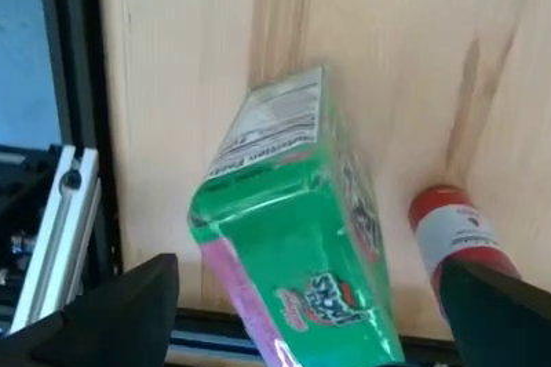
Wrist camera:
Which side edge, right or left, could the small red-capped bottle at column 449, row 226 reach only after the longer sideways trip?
Left
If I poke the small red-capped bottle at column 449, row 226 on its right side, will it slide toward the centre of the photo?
Yes
